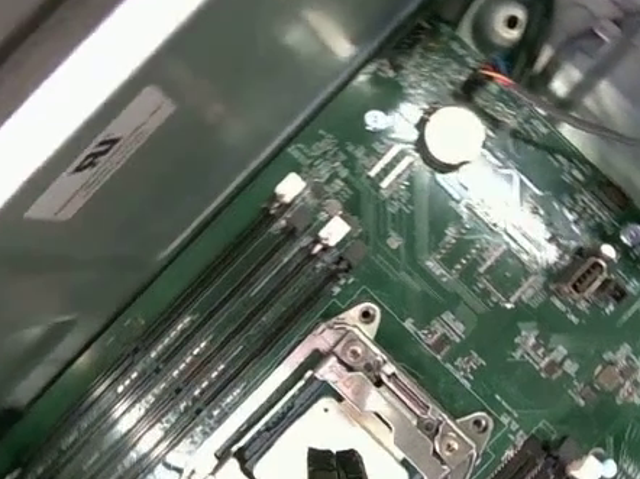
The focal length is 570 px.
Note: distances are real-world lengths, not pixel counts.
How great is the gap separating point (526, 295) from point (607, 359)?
37 millimetres

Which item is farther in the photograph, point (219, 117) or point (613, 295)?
point (613, 295)

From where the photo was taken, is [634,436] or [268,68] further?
[634,436]

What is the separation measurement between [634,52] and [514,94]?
0.058 metres

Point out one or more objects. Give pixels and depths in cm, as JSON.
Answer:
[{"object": "green circuit board", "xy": [519, 271], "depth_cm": 20.7}]

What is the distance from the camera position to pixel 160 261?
196mm

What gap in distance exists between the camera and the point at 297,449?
194mm

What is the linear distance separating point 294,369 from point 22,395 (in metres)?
0.095

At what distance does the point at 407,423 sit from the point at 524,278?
0.217ft

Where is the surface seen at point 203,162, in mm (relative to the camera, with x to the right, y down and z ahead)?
(-31, -20, 151)

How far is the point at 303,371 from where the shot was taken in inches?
7.89

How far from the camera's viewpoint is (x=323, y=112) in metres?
0.207

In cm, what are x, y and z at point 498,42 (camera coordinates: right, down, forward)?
(7.0, -7.7, 22.6)

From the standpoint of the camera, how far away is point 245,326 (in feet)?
0.659

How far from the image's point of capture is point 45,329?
0.157m

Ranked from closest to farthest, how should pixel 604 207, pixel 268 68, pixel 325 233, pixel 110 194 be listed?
pixel 110 194, pixel 268 68, pixel 325 233, pixel 604 207

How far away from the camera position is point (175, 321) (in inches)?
7.90

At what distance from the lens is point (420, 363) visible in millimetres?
204
